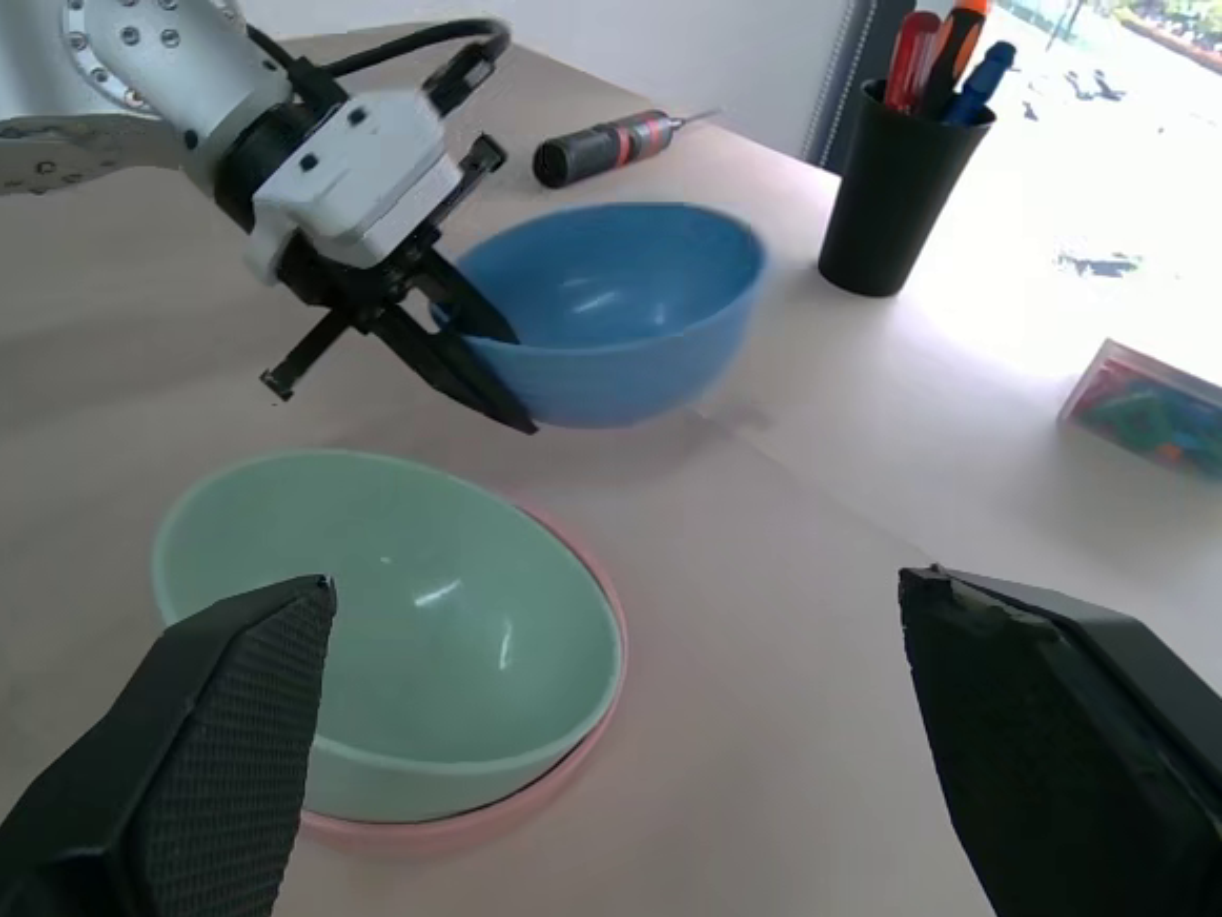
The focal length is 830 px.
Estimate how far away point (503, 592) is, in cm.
30.1
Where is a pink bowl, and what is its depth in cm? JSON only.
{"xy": [430, 840], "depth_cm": 25.6}
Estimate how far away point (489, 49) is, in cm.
34.3
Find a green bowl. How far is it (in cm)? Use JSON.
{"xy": [472, 667], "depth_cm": 29.4}
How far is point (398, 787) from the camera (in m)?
0.212
